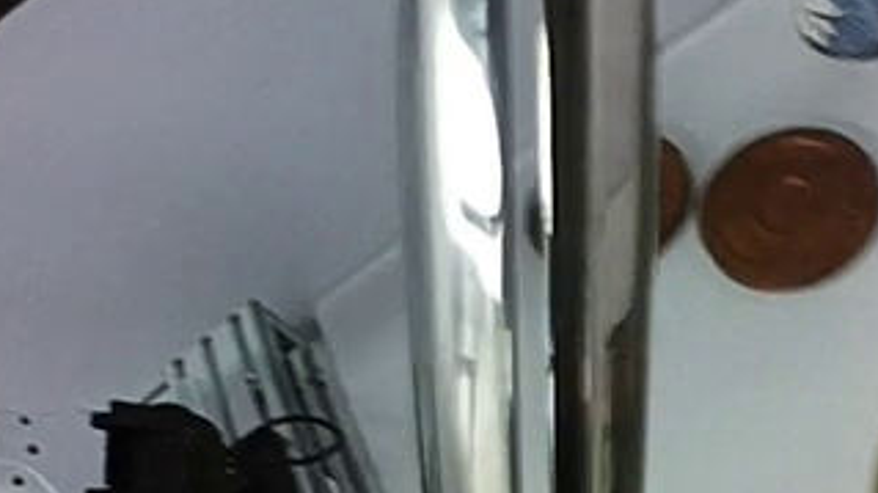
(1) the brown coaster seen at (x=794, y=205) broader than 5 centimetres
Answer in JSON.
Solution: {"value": true}
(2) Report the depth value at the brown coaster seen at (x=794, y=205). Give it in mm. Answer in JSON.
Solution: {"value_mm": 534}
